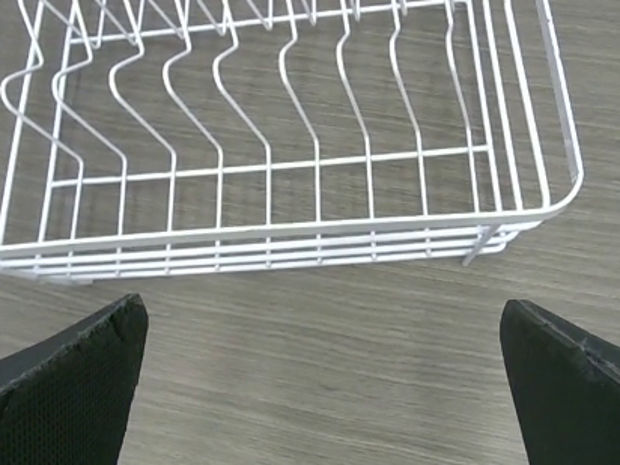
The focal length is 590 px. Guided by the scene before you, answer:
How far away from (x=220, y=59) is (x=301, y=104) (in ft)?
0.225

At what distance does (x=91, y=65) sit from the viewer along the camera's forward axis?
43.2cm

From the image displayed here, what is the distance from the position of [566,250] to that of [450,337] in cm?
8.5

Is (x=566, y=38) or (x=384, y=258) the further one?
(x=566, y=38)

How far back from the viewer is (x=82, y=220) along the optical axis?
387mm

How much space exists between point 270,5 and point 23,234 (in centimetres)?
22.9

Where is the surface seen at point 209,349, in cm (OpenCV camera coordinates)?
(-5.7, 6.8, 34.3)

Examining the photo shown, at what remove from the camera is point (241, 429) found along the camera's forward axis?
0.324 m

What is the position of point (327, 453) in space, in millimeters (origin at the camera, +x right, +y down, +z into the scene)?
(9, 118, 313)

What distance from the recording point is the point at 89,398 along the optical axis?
116 mm

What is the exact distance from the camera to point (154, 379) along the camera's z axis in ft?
1.121

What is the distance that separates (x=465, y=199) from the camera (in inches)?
13.94

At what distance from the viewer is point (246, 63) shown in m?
0.413

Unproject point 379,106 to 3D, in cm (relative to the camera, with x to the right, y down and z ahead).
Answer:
(4.6, -8.2, 38.6)

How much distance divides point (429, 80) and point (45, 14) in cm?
29.2

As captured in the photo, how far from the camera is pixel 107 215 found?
385mm

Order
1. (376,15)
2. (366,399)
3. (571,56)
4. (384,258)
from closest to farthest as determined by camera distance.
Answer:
(366,399) < (384,258) < (571,56) < (376,15)

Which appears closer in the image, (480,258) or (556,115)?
(480,258)

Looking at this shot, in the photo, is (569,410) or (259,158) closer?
(569,410)

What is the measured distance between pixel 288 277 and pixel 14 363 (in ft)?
0.827

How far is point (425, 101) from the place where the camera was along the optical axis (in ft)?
1.252

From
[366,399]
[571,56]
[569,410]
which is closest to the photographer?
[569,410]

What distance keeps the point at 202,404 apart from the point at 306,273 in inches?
3.72
